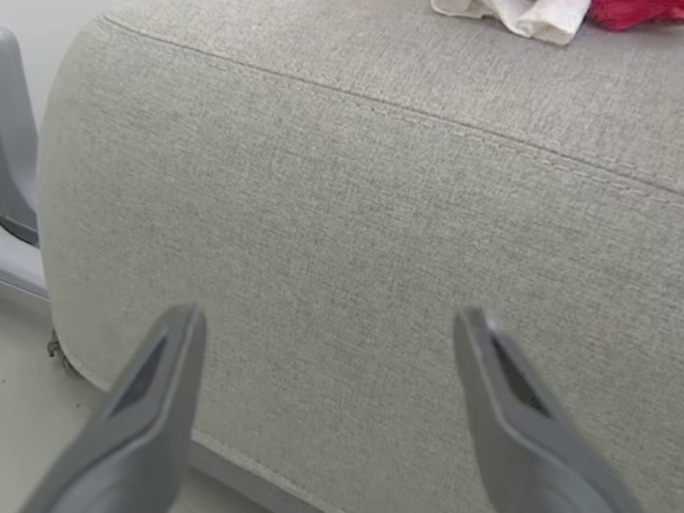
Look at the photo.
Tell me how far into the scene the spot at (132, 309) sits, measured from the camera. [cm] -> The estimated depth of the spot at (132, 309) from the camera is 35.2 cm.
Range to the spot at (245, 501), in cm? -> The range from the camera to the spot at (245, 501) is 48.2 cm.
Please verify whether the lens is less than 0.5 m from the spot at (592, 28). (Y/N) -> Y
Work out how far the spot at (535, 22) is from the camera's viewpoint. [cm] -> The distance between the lens and the spot at (535, 22) is 27.1 cm.
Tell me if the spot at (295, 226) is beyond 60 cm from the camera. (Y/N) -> N
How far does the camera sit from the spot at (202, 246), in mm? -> From where the picture was taken, the spot at (202, 246) is about 306 mm away.
